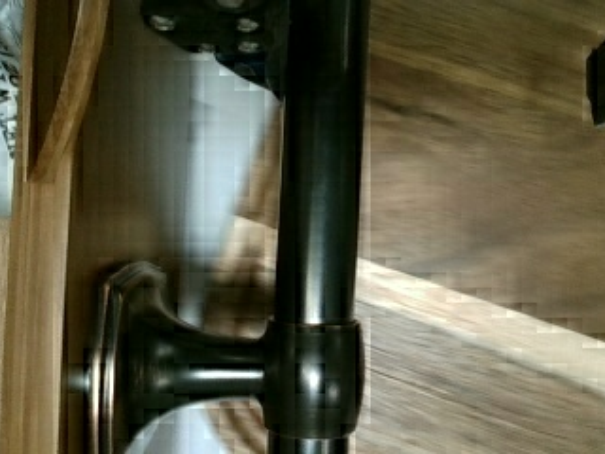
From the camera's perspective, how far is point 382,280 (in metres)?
0.21

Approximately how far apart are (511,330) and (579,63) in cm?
10.1

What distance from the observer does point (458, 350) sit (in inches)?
8.37

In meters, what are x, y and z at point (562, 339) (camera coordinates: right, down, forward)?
(0.095, 0.041, 0.211)

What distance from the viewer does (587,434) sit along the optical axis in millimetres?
212

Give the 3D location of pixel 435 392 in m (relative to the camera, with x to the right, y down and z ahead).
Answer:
(0.049, 0.061, 0.213)

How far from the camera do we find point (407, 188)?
0.699 ft

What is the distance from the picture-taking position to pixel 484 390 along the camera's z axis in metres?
0.21

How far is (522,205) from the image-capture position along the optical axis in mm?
212

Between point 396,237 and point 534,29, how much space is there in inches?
3.62

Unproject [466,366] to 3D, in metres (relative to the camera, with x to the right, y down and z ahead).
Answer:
(0.060, 0.051, 0.213)

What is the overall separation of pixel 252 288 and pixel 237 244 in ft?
0.06

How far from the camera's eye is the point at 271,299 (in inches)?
8.45

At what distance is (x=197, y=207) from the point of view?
0.23 m

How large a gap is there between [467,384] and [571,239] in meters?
0.07

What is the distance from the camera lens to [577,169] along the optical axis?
211 mm

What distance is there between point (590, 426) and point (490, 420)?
0.121ft

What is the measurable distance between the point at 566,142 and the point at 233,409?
0.16m
